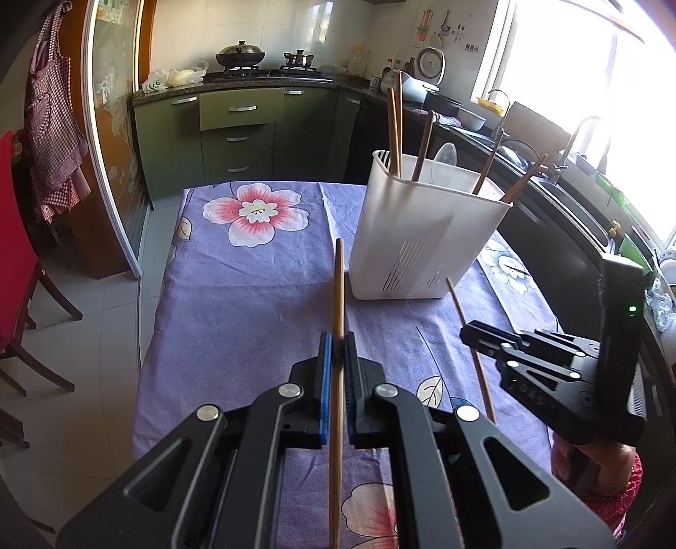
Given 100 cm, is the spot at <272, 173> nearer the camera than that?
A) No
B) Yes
A
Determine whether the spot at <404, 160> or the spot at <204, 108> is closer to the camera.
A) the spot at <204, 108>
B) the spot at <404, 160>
B
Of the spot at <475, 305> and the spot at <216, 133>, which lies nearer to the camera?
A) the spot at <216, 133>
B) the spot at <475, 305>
B
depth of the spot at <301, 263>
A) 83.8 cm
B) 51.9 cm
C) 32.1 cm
C
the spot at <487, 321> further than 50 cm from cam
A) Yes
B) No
B
